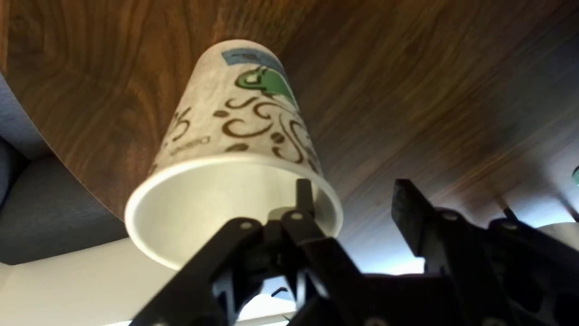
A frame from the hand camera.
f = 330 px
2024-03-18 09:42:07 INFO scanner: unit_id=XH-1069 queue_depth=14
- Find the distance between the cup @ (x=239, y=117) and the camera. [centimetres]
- 12.8 centimeters
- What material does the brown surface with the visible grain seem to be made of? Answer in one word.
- Wood
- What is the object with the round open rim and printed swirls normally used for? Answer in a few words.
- Holding drinks
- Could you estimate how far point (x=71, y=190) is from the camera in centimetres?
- 100.7 centimeters
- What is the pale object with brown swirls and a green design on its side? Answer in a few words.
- A disposable cup
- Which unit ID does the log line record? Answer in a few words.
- XH-1069
